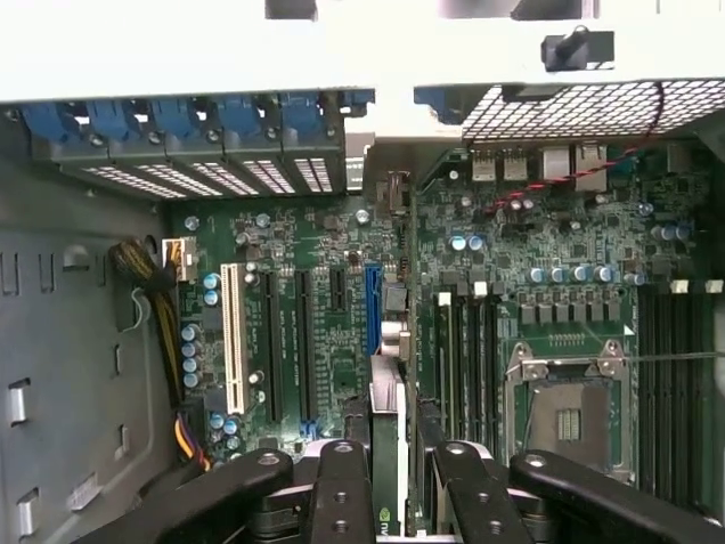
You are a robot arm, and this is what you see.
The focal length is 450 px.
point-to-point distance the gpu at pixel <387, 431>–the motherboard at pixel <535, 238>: 18cm.
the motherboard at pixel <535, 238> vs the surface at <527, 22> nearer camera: The surface at <527, 22>.
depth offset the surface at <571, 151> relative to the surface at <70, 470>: 7cm.
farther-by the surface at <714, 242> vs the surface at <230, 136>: 11cm.
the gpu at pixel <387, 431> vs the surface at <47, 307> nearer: The gpu at pixel <387, 431>.
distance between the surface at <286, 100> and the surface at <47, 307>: 12cm.
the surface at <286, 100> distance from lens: 14cm.
